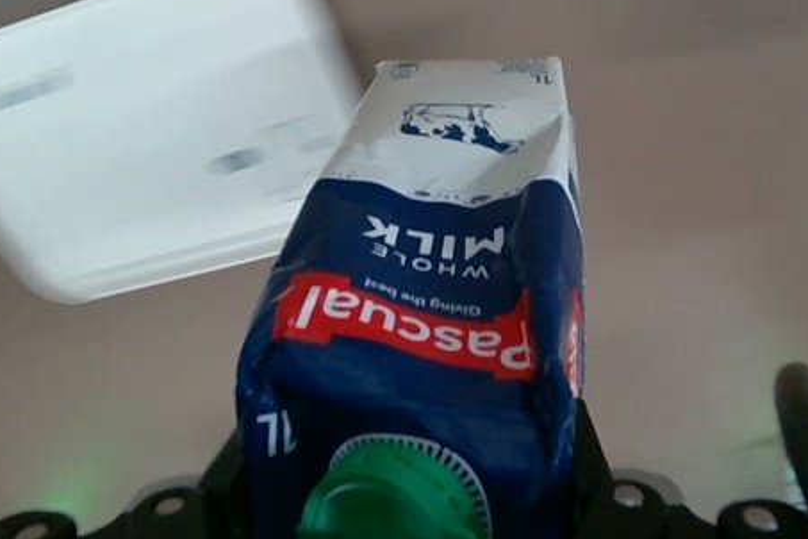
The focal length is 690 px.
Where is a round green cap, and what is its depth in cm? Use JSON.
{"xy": [389, 529], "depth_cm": 11.6}
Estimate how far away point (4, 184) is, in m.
0.517
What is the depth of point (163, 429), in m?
0.673
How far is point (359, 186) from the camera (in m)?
0.195
